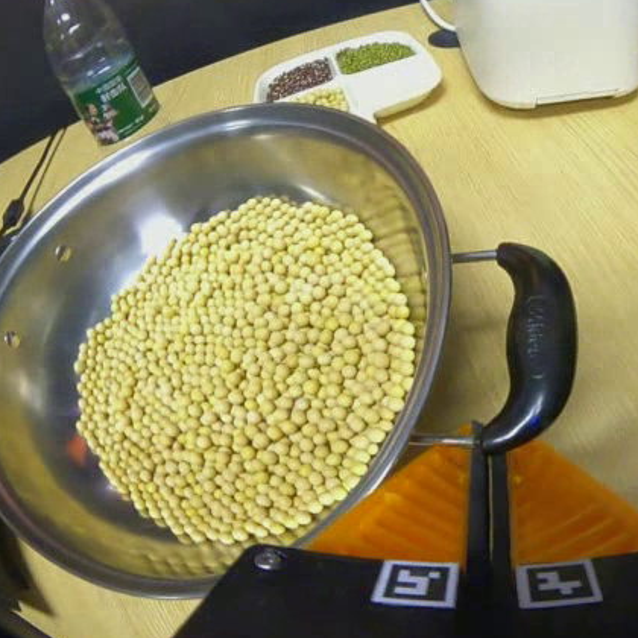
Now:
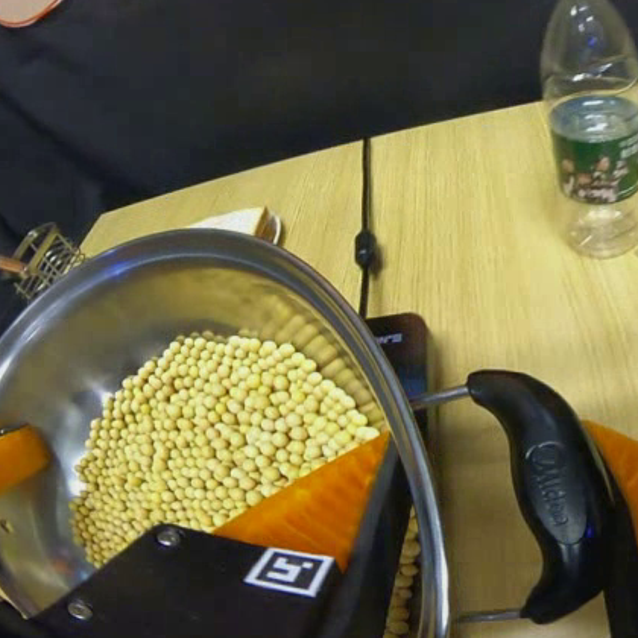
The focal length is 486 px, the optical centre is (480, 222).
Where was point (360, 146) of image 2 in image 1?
[53, 135]
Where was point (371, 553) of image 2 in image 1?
on the gripper
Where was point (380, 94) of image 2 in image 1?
hidden
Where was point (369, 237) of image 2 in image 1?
[19, 203]
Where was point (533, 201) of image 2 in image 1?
hidden
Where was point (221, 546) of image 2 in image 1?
on the gripper
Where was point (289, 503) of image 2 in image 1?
on the gripper
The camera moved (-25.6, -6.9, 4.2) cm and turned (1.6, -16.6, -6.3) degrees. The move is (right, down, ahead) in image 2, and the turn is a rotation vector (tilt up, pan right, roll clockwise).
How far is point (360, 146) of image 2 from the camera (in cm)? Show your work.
Match in image 1: (53, 135)
Lens distortion: too large to triangulate
Depth by eye ≈ 54.6 cm
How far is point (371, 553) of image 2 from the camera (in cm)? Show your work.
Match in image 1: it moves with the camera, so can't triangulate
Depth by eye ≈ 7.4 cm
